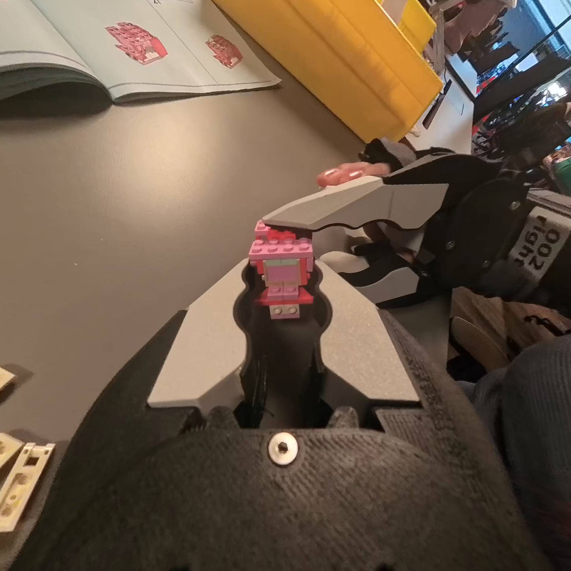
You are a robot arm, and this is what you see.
Looking through the camera, the open instruction booklet @ <139, 52> is about one hundred eighty millimetres away.
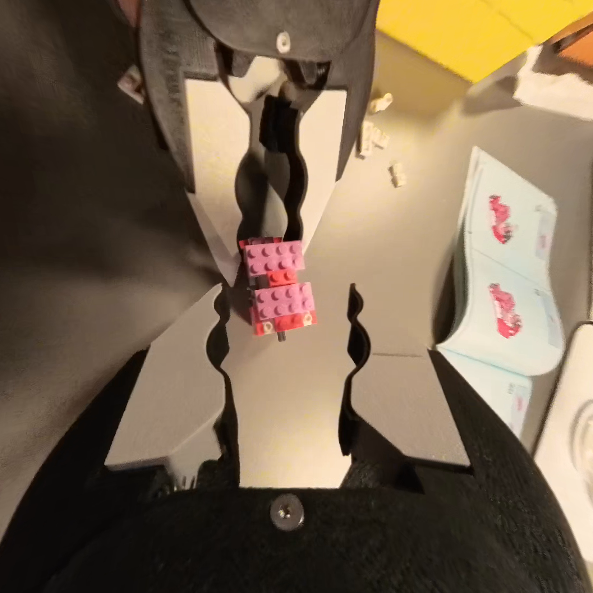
Looking through the camera, the point at <71, 387> is about one hundred forty-six millimetres away.
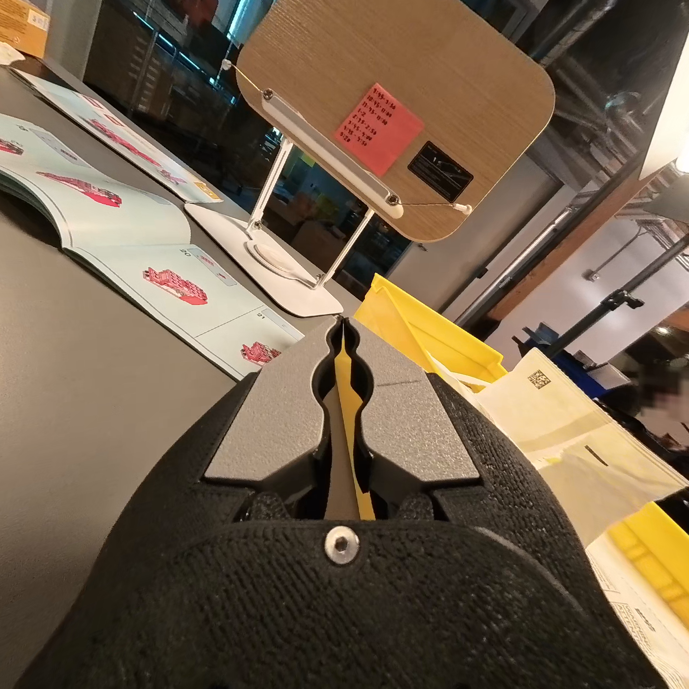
Looking through the camera, the grey table @ <93, 392> is about one hundred forty millimetres away.
